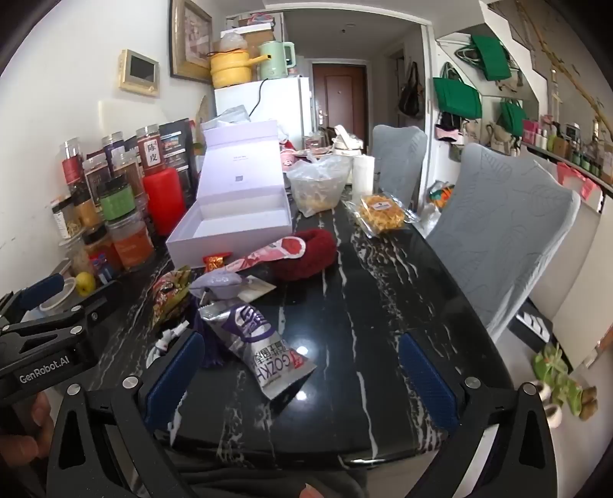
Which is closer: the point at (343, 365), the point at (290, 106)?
the point at (343, 365)
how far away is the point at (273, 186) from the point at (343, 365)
443mm
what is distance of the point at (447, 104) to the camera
1279mm
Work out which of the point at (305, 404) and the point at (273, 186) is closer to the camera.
the point at (305, 404)
